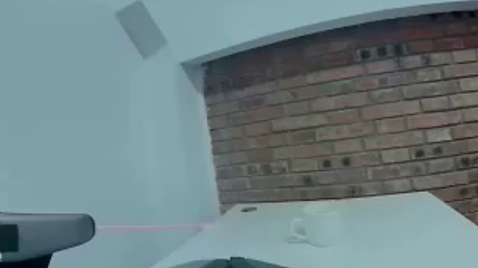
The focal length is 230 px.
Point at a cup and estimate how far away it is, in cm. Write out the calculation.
Location: (319, 225)
Edge pixels: (290, 225), (340, 225)
Span in pixels = 340 - 290 = 50 px
Physical span: about 12.5 cm
Distance = focal length * physical span / span in pixels = 230 * 12.5 / 50 = 57.5 cm
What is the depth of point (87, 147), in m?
0.718
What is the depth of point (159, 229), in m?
0.946
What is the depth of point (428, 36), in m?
0.717
